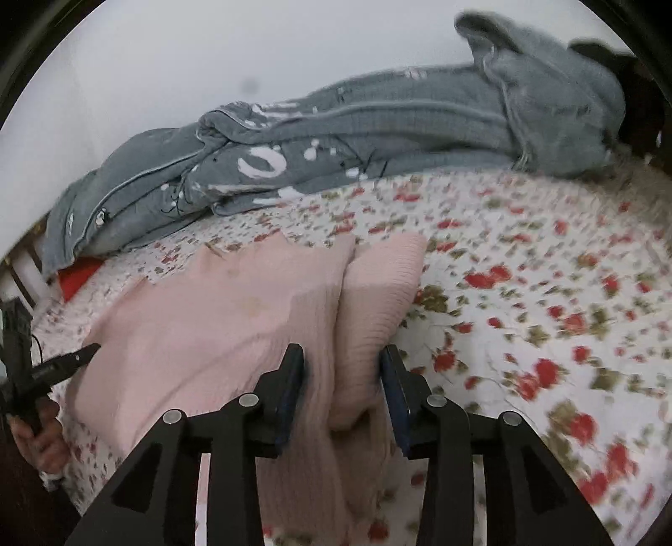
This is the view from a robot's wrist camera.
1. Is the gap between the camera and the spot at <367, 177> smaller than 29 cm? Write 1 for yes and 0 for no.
0
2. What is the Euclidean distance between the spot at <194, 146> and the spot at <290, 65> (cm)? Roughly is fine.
36 cm.
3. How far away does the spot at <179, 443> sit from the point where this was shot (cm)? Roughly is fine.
5 cm.
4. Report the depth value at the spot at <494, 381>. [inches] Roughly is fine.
4 in.
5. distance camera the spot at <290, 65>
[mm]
525 mm.
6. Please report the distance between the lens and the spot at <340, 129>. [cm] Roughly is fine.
37 cm.
